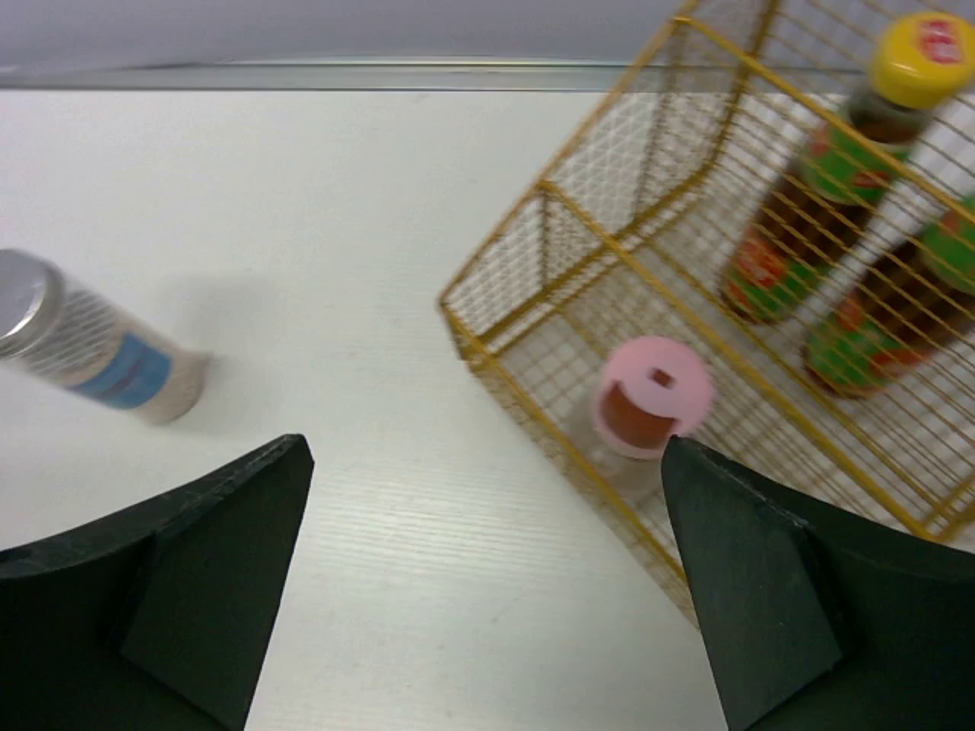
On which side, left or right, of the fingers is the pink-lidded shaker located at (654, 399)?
Right, as far as I can tell.
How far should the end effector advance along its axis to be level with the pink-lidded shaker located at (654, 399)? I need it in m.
0.068 m from the fingertips.
